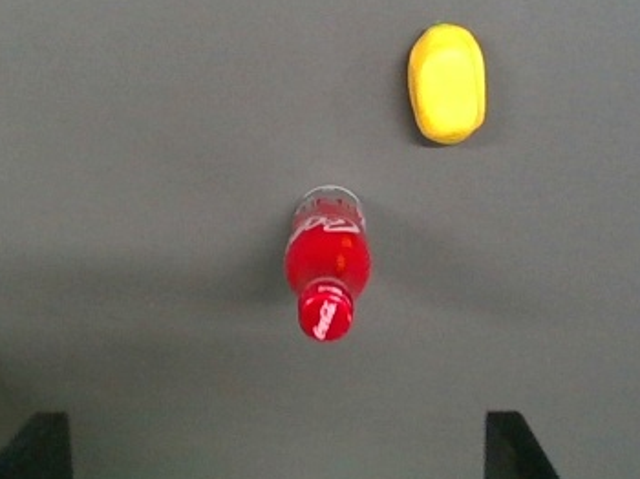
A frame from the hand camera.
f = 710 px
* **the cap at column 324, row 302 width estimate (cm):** 2.8
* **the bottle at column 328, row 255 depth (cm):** 39.9
